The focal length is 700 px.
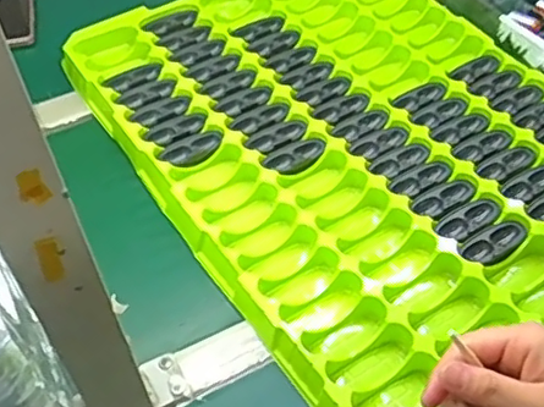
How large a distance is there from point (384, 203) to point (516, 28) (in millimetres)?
285

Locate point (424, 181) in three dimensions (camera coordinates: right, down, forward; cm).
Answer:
(13.8, -2.0, 62.6)

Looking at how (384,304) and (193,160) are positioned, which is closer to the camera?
(384,304)

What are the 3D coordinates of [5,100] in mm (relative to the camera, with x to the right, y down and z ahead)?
(-107, -41, 294)

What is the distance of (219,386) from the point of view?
0.515 metres

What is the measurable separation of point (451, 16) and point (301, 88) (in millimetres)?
197

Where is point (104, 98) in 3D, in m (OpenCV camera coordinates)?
(-0.164, -0.103, 0.711)

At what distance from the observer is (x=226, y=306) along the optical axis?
0.571 meters

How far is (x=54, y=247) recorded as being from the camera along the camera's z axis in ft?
1.179

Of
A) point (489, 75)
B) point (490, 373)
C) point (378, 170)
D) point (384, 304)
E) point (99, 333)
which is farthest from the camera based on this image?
point (489, 75)

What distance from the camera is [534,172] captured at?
0.621 meters

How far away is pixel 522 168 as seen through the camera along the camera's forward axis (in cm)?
62.8

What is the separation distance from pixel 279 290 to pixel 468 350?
22.5cm

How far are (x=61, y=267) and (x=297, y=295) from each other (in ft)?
0.791

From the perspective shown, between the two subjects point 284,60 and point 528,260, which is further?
point 284,60

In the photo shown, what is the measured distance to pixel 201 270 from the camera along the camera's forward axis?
59.7cm

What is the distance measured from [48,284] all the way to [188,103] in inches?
14.60

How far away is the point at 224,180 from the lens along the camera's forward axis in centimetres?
66.3

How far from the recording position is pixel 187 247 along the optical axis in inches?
24.04

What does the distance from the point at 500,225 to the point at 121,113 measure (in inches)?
14.58

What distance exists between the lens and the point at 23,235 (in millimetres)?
341

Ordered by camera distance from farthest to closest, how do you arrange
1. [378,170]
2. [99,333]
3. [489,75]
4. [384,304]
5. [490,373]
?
[489,75] > [378,170] > [384,304] > [99,333] > [490,373]
